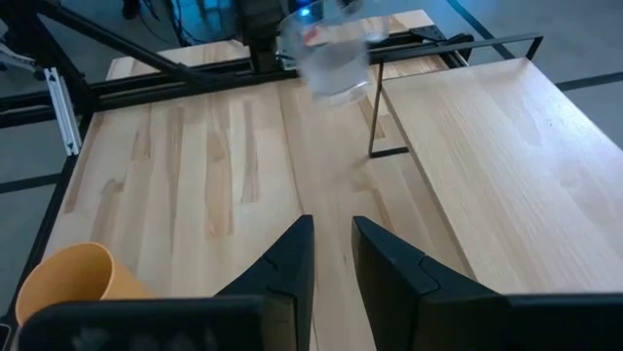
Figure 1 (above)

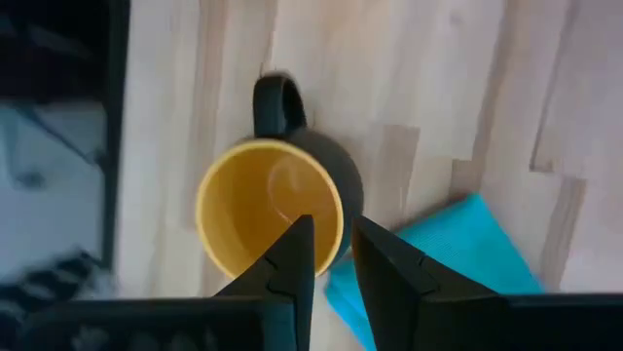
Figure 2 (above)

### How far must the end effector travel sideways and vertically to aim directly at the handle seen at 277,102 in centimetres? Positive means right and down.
[-3, -3]

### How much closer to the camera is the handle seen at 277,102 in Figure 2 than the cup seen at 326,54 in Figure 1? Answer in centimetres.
11

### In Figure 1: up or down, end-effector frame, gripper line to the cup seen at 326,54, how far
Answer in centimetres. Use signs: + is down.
-6

